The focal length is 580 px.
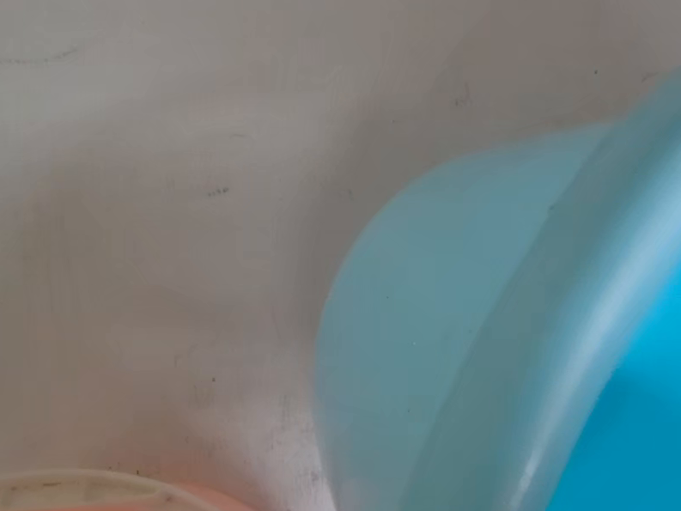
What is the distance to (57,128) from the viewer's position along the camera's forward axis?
33.8 centimetres

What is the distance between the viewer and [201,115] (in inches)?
13.07

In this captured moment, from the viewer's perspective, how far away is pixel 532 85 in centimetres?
31.7

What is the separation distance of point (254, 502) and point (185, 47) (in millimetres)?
233

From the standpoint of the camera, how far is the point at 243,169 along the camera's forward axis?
0.327 meters

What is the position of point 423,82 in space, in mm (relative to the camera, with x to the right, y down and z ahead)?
(49, -92, 323)

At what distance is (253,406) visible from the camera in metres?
0.314

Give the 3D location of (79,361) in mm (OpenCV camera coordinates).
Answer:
(-131, 52, 325)

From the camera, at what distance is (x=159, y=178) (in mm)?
331

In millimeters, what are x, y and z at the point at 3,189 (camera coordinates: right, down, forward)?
(-173, -33, 337)

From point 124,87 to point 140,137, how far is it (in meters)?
0.028

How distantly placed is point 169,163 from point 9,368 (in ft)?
0.415

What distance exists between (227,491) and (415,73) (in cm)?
23.4

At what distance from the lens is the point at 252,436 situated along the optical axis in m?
0.313

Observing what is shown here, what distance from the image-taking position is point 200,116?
0.332 meters

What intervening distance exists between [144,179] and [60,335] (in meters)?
0.087

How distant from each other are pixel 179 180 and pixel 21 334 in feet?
0.354

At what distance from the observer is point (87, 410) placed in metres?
0.322
